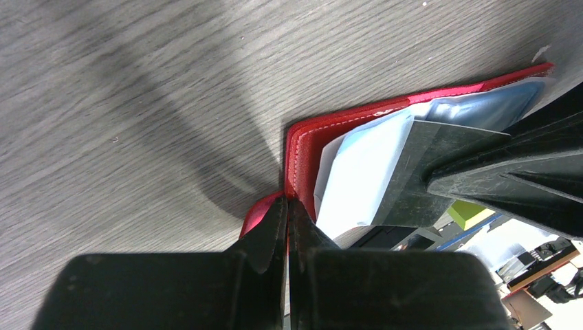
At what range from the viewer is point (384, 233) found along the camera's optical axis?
0.22 meters

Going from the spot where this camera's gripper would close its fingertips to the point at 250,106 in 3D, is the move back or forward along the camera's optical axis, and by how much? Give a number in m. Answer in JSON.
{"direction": "back", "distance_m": 0.045}

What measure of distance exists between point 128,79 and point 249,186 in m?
0.07

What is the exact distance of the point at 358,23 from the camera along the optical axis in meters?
0.10

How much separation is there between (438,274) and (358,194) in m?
0.14

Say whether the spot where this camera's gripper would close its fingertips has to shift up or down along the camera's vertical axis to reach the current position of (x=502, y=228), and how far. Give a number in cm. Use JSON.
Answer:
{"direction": "down", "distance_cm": 6.9}

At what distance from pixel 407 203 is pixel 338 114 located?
0.09 meters

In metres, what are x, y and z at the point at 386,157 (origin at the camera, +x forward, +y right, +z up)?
(0.151, 0.048, 0.004)

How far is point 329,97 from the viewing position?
116 millimetres

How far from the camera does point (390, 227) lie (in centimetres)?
22.1

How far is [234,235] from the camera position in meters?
0.16

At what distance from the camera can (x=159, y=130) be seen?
0.10 metres

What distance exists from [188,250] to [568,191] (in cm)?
18.6

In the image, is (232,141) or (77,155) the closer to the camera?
(77,155)

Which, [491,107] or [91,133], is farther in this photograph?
[491,107]

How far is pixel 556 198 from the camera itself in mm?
151

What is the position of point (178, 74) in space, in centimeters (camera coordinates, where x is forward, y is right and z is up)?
(8.6, -3.3, 2.6)

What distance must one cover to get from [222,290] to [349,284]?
0.53 inches

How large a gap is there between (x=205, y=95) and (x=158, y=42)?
2.1 centimetres

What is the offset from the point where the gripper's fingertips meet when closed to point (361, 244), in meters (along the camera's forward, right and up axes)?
(0.081, 0.058, -0.043)

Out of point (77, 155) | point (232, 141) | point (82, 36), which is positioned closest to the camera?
point (82, 36)

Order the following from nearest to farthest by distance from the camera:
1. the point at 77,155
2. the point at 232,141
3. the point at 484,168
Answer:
the point at 77,155 → the point at 232,141 → the point at 484,168

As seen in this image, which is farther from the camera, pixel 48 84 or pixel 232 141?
pixel 232 141

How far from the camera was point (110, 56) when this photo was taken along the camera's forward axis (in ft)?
0.25

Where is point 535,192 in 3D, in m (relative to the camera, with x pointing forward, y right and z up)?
(0.153, 0.127, -0.014)

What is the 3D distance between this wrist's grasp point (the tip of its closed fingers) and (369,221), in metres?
0.07

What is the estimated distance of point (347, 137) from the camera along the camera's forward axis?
0.13 meters
